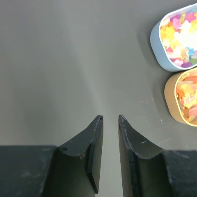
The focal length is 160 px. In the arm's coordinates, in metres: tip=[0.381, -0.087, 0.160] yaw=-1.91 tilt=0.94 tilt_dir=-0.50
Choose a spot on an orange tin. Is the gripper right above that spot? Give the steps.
Orange tin: pixel (173, 102)
Spot straight below the gripper: (94, 113)
Error right in the picture ≈ 0.138 m
Error up in the picture ≈ 0.018 m
Picture right, in the arm's axes = (cos(yaw), sin(yaw)) = (cos(-1.91), sin(-1.91)) = (-0.333, -0.943)
Picture up, in the arm's axes = (-sin(yaw), cos(yaw)) = (0.943, -0.333)
Move = error right * picture right + error up * picture up = 0.138 * (-0.333, -0.943) + 0.018 * (0.943, -0.333) = (-0.029, -0.136) m
Target = tip + move = (0.381, -0.087) + (-0.029, -0.136) = (0.352, -0.223) m
Length of the move = sqrt((-0.029)^2 + (-0.136)^2) = 0.139 m
Lined up (within 0.02 m)? 0.139 >= 0.02, so no
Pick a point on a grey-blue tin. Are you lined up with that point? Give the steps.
Grey-blue tin: pixel (156, 45)
Spot straight below the gripper: (94, 113)
Error right in the picture ≈ 0.108 m
Error up in the picture ≈ 0.121 m
Picture right, in the arm's axes = (cos(yaw), sin(yaw)) = (cos(-1.91), sin(-1.91)) = (-0.333, -0.943)
Picture up, in the arm's axes = (-sin(yaw), cos(yaw)) = (0.943, -0.333)
Move = error right * picture right + error up * picture up = 0.108 * (-0.333, -0.943) + 0.121 * (0.943, -0.333) = (0.078, -0.142) m
Target = tip + move = (0.381, -0.087) + (0.078, -0.142) = (0.459, -0.229) m
Length of the move = sqrt(0.078^2 + (-0.142)^2) = 0.162 m
Lined up (within 0.02 m)? 0.162 >= 0.02, so no
